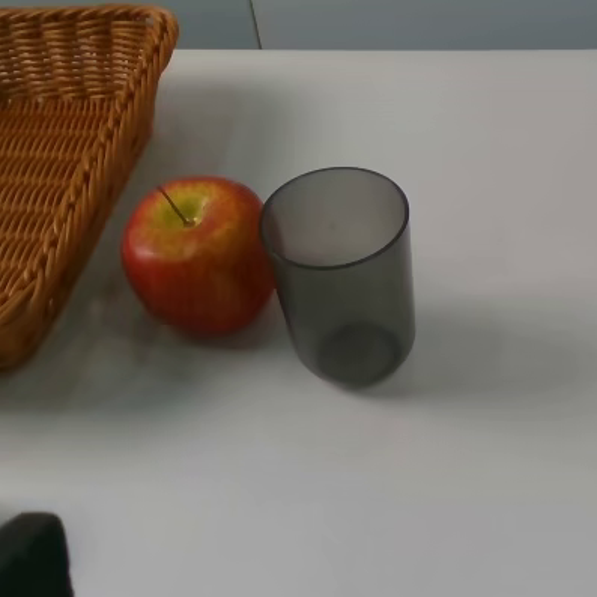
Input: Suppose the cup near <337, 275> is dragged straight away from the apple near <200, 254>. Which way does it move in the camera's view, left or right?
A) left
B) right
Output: B
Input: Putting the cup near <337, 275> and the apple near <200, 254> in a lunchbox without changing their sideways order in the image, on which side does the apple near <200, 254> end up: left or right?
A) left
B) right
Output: A
